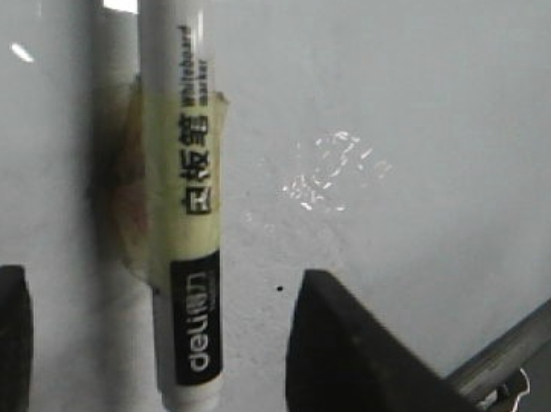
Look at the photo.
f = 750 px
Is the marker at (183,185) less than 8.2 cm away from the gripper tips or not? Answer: Yes.
